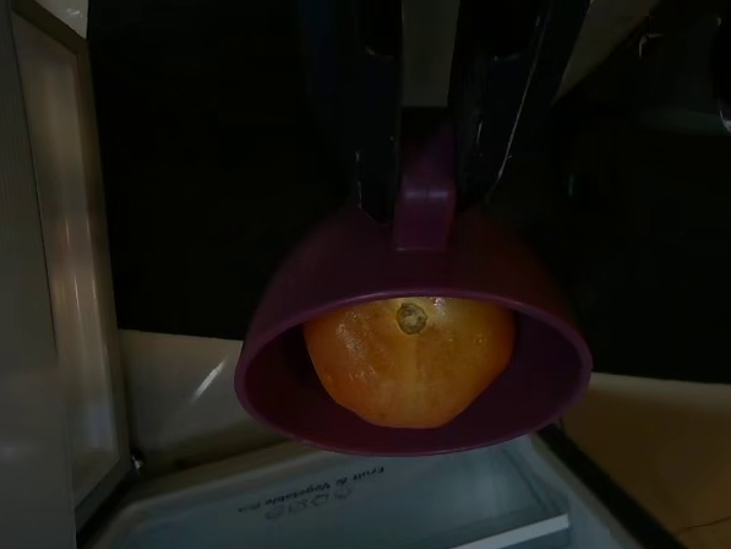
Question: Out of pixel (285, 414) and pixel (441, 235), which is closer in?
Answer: pixel (441, 235)

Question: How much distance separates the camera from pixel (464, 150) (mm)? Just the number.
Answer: 74

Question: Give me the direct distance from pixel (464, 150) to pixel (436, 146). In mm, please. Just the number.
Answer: 9

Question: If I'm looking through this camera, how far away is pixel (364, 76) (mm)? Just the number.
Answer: 63

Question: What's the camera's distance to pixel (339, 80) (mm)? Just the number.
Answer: 64

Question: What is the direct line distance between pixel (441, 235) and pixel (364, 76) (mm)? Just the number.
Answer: 31

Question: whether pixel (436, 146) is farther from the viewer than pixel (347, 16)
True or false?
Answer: true

